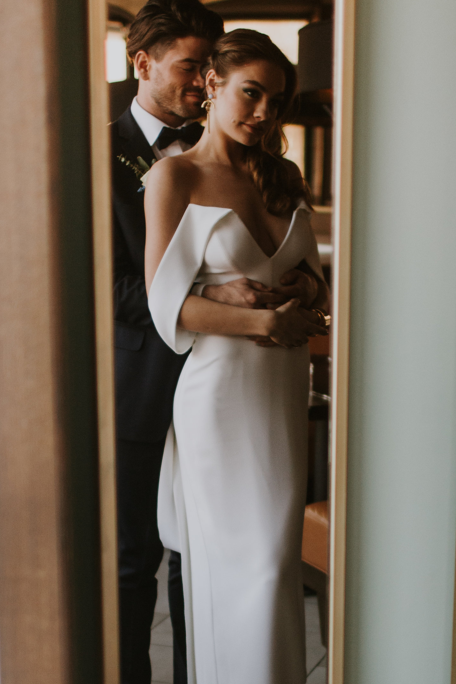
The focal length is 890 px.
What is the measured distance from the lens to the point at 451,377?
4.11 feet

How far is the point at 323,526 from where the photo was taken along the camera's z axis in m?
1.22

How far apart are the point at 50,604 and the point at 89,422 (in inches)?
8.7

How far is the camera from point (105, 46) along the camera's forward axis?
1038 mm

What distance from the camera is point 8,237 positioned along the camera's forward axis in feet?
3.27

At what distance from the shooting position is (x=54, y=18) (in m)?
0.99

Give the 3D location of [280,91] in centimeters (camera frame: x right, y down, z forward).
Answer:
(7, -32, 114)

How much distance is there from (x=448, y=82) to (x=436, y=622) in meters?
0.75

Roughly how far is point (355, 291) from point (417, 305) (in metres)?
0.09

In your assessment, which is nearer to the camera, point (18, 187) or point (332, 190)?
point (18, 187)

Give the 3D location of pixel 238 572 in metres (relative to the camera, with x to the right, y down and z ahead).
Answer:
(0.01, 0.31, 1.20)

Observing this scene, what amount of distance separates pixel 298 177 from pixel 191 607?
1.91ft

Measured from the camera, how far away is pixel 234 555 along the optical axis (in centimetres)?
120

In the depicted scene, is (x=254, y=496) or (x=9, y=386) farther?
(x=254, y=496)

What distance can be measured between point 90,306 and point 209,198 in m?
0.20

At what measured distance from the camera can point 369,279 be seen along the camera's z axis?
1.21 m

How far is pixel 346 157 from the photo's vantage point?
1159 millimetres

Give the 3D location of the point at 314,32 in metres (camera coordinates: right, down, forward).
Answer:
(0.11, -0.39, 1.14)

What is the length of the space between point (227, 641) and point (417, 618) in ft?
0.92

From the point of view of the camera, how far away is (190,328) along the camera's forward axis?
1.14 meters
